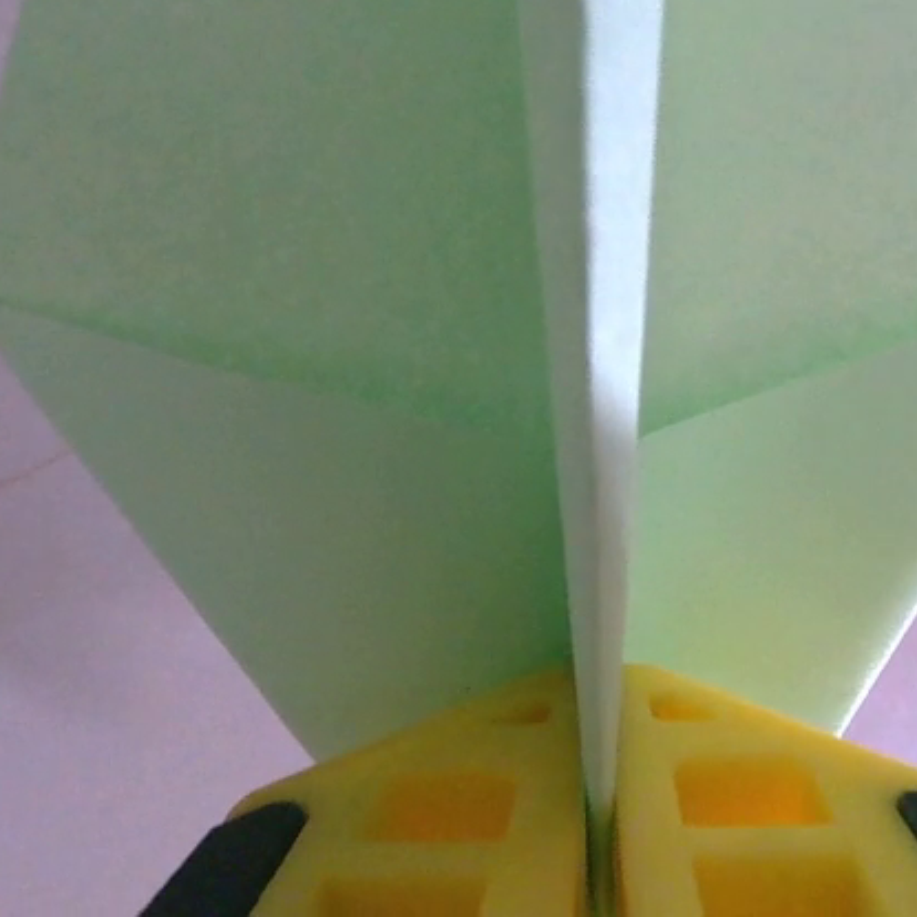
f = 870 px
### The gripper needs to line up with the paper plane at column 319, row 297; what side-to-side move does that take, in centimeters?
Just about 2.4 cm left.

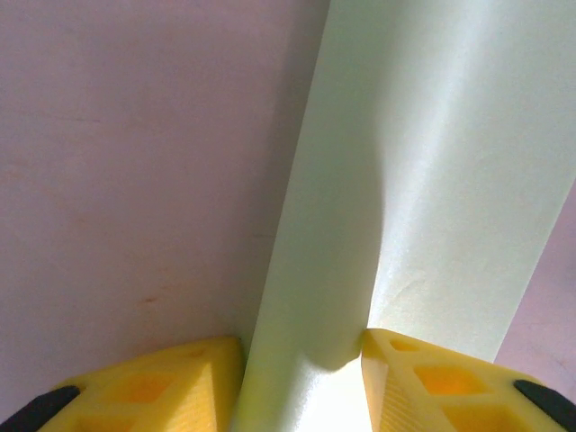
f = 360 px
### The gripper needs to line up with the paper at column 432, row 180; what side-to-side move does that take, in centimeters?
Just about 3.3 cm right.

